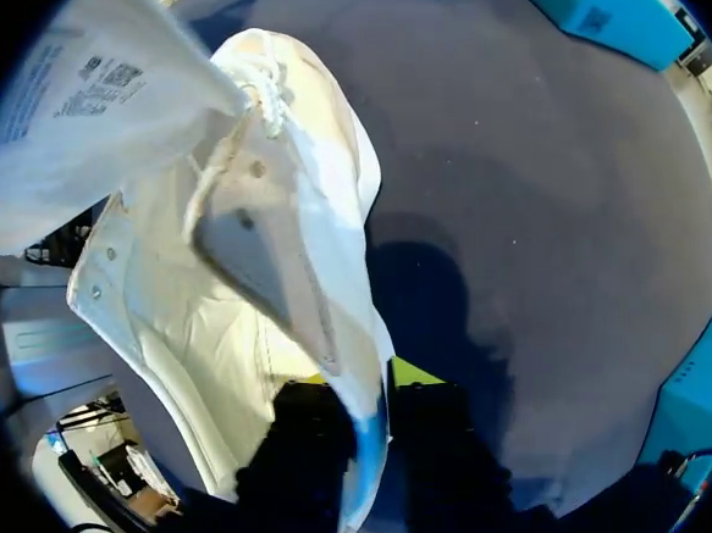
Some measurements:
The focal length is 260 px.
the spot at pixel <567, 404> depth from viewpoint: 12 centimetres
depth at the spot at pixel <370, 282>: 15 centimetres
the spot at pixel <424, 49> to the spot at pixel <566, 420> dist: 31 centimetres
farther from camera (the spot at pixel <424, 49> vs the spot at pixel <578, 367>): The spot at pixel <424, 49>
